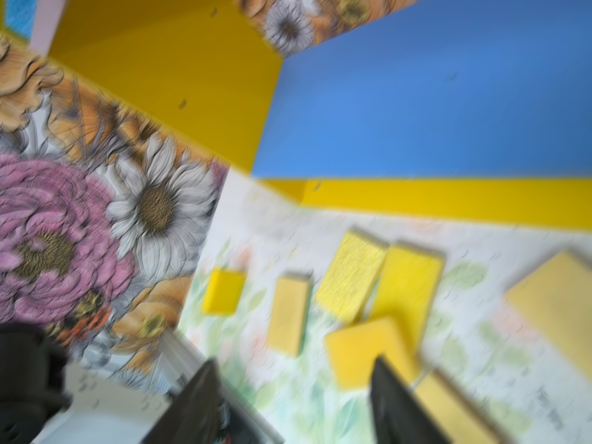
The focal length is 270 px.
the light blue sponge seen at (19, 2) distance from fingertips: 30.7 cm.
